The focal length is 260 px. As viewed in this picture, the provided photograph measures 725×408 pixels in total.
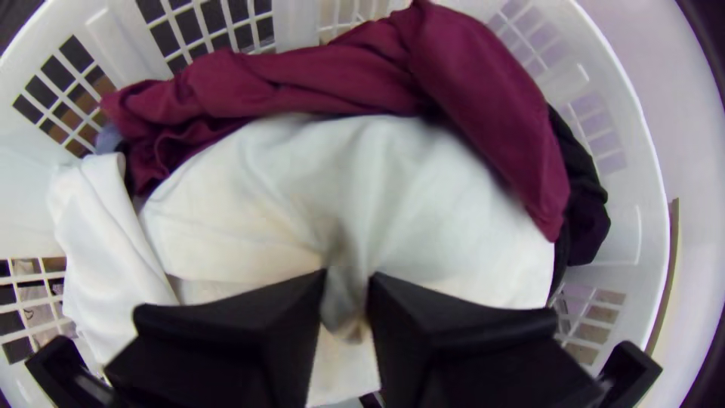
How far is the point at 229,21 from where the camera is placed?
0.513ft

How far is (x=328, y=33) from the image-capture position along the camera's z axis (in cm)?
22.6

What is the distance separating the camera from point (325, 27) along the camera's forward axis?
0.22 meters

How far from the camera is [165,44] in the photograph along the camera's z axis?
0.14 meters

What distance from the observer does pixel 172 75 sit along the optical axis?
0.17 m

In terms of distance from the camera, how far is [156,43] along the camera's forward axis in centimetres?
12.8

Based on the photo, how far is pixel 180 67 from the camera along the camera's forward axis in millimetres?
165

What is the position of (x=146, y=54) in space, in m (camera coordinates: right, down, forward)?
(-0.151, -0.119, 0.129)

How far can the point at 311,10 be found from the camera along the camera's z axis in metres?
0.19

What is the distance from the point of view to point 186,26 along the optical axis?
0.13 metres
